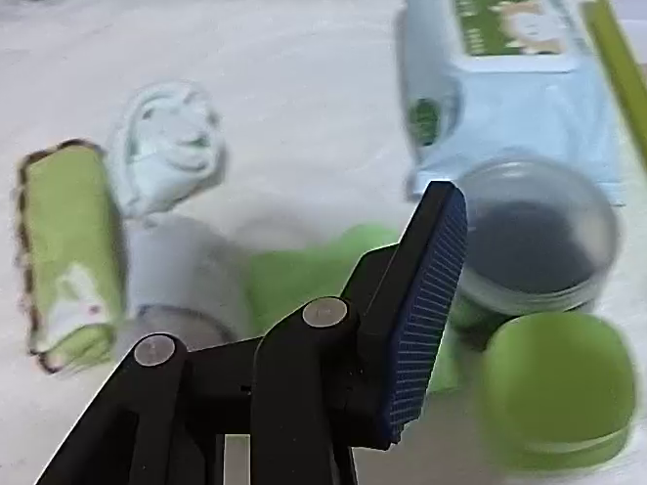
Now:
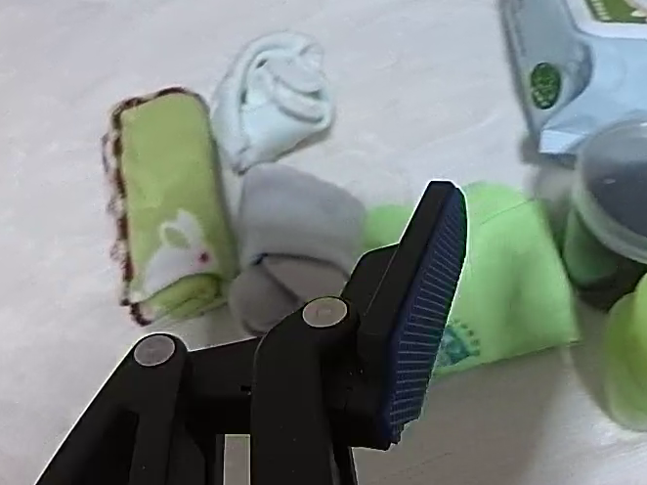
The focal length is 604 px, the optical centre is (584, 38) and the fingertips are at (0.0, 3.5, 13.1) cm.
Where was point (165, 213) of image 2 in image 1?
[62, 266]
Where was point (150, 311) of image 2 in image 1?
[56, 359]
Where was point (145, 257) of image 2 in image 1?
[47, 309]
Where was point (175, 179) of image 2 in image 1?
[72, 232]
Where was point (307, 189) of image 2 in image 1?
[196, 237]
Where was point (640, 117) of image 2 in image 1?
[512, 156]
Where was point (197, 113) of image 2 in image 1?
[93, 165]
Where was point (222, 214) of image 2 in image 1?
[112, 266]
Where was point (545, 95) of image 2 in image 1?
[427, 131]
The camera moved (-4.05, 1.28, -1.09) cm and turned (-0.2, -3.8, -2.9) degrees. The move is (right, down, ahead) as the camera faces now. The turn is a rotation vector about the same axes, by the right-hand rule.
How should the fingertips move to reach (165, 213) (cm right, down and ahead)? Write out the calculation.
In image 1: (62, 266)
Lens distortion: too large to triangulate
Depth by eye ≈ 18.4 cm
Right of the camera ≈ -16.1 cm
Down from the camera ≈ 6.7 cm
From the fingertips = (right, down, depth) − fingertips = (-16.1, 6.7, 18.4) − (0.0, 3.5, 13.1) = (-16.1, 3.2, 5.3) cm
Is that point where the fingertips would close? no
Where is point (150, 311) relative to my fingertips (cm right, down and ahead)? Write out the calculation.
In image 1: (56, 359)
Lens distortion: too large to triangulate
Depth by eye ≈ 16.3 cm
Right of the camera ≈ -16.0 cm
Down from the camera ≈ 10.1 cm
From the fingertips = (right, down, depth) − fingertips = (-16.0, 10.1, 16.3) − (0.0, 3.5, 13.1) = (-16.0, 6.6, 3.2) cm
Is that point where the fingertips would close? no
